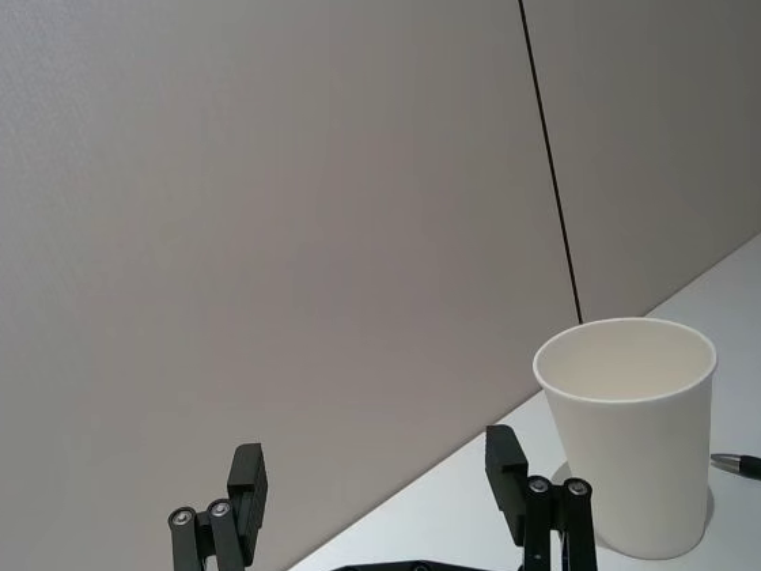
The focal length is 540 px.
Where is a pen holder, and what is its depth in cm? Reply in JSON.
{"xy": [627, 433], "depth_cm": 25.8}
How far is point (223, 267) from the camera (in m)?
0.319
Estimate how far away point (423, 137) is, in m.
0.383
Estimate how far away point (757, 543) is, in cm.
29.2
